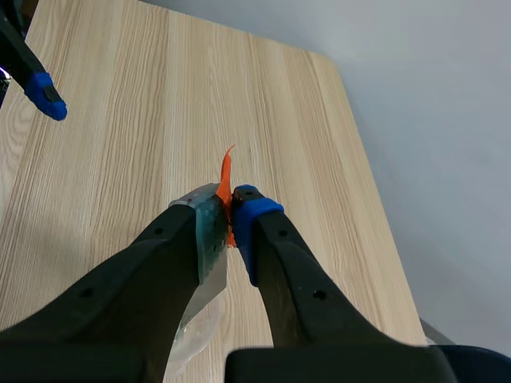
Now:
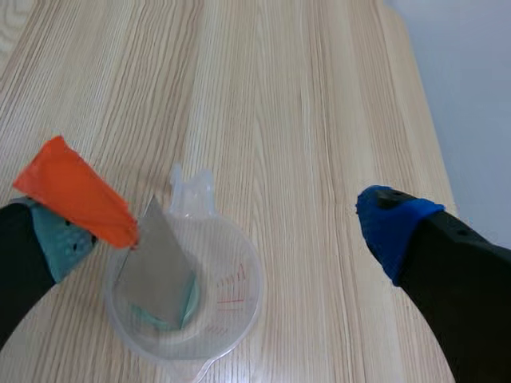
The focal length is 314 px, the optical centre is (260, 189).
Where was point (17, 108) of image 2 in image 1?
[32, 194]
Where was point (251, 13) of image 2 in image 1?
[205, 84]
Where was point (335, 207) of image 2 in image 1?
hidden
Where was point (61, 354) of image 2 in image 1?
hidden
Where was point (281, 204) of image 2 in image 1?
hidden
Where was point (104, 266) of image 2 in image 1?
hidden
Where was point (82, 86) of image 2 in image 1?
[78, 169]
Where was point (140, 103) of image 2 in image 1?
[123, 175]
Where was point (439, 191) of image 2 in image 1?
[371, 209]
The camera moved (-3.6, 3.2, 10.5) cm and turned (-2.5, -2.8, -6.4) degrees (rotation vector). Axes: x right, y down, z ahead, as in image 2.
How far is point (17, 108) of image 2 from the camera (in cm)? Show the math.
Same point in image 1: (32, 194)
Lens distortion: too large to triangulate
Depth by eye ≈ 26.9 cm
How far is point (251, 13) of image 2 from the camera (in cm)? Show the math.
Same point in image 1: (205, 84)
Lens distortion: small
Corrected for the turn = (205, 84) rotated by (2.5, 2.8, 6.4) degrees = (233, 65)
Parallax in y = 65 - 13 = 52 px
Pixels from centre = 65 - 189 = -124 px
Depth = (focal length · move down - pixels from centre · move ahead) / parallax = (314 · 3.2 - (-124) · 10.5) / 52 = (1004.8 - (-1302)) / 52 = 2306.8 / 52 = 44.4 cm
